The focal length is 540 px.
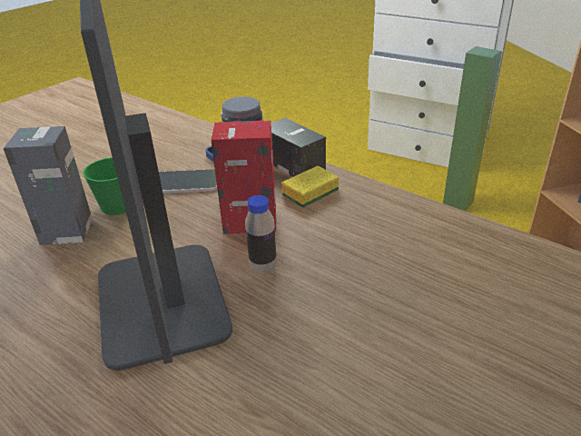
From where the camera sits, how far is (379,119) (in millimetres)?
2489

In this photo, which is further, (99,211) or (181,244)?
(99,211)

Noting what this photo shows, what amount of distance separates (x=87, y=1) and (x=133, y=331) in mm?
464

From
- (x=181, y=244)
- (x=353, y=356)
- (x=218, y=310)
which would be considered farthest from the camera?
(x=181, y=244)

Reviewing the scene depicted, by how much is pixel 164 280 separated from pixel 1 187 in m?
0.535

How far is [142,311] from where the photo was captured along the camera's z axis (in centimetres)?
77.1

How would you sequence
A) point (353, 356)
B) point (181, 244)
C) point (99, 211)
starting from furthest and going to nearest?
1. point (99, 211)
2. point (181, 244)
3. point (353, 356)

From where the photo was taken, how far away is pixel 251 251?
2.713ft

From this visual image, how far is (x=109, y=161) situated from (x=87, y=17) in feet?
2.188

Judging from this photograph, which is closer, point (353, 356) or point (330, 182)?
point (353, 356)

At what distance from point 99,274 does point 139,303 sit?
3.95 inches

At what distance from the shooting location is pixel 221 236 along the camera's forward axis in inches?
36.36

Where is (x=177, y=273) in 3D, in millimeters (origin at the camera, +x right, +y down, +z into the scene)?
(-153, 76, 744)

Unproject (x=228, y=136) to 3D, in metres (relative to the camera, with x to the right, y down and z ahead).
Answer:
(-0.095, -0.124, 0.833)

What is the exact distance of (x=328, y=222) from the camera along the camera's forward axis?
3.109 feet

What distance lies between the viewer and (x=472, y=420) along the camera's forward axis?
618 millimetres

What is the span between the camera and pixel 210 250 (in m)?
0.894

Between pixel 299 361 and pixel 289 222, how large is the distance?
12.15 inches

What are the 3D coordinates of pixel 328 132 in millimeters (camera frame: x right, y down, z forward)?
(194, -441, 2785)

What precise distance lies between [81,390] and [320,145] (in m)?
0.599

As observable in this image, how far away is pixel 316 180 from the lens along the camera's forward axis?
3.308 feet

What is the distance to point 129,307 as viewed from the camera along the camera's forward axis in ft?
2.551
